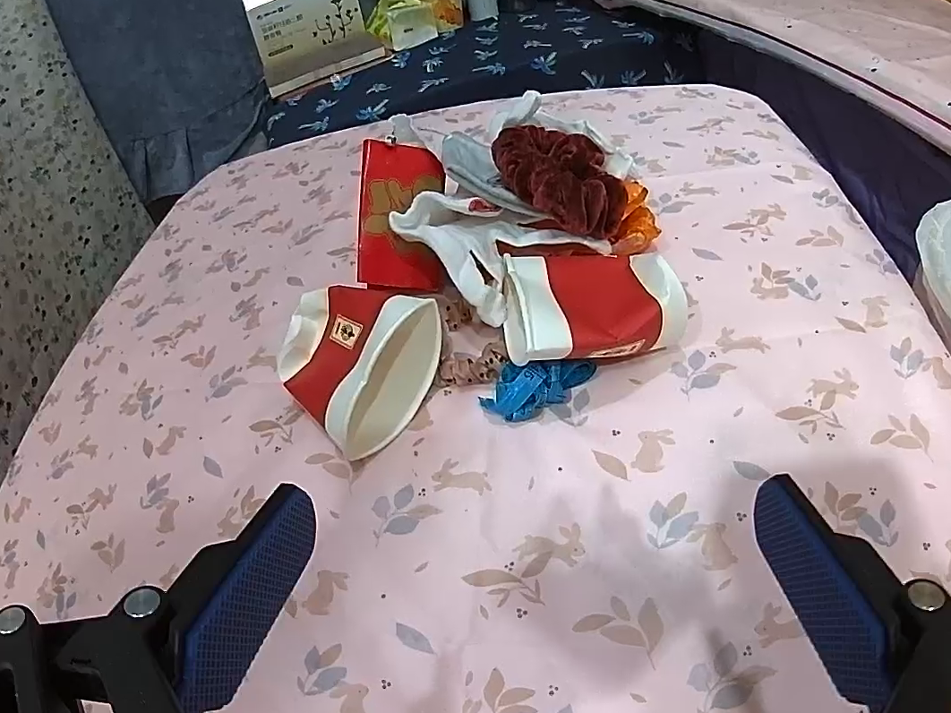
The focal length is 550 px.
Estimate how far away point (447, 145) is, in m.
0.332
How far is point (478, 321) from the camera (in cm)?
32.4
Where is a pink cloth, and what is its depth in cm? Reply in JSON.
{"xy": [540, 665], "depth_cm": 18.6}
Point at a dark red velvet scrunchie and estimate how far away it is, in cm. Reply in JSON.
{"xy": [555, 171], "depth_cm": 28.4}
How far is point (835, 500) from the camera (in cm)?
21.4
